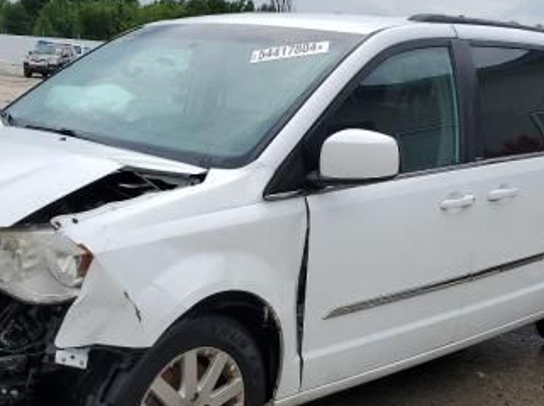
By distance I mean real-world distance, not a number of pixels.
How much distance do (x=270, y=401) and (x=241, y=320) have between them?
1.31 ft

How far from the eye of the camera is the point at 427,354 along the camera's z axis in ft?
14.6

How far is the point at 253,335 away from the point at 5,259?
103cm

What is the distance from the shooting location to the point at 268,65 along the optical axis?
404cm

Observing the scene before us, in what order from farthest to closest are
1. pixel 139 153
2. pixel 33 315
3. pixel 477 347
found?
pixel 477 347, pixel 139 153, pixel 33 315

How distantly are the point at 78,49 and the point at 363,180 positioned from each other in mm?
45354

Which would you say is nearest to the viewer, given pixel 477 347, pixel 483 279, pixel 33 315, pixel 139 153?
pixel 33 315

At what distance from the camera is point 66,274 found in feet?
9.70

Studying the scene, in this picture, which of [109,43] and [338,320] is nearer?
[338,320]

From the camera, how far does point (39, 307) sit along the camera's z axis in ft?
10.1

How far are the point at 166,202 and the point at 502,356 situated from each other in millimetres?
3210

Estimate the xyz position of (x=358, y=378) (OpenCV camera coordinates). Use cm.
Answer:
(38, 77, 406)

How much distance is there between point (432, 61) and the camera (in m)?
4.34

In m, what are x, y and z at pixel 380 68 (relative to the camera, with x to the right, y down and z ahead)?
(0.46, -0.57, 4.04)

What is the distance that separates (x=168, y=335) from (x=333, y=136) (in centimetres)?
101

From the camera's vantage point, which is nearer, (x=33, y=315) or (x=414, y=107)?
(x=33, y=315)

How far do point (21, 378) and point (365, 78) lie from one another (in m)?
1.88

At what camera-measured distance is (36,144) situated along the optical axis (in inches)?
148

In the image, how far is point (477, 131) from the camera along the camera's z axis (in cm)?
449

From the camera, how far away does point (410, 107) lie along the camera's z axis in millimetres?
4206

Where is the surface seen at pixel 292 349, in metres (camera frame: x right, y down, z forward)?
(0.08, 0.58, 3.67)

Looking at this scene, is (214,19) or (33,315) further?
(214,19)

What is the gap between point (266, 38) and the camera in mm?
4245
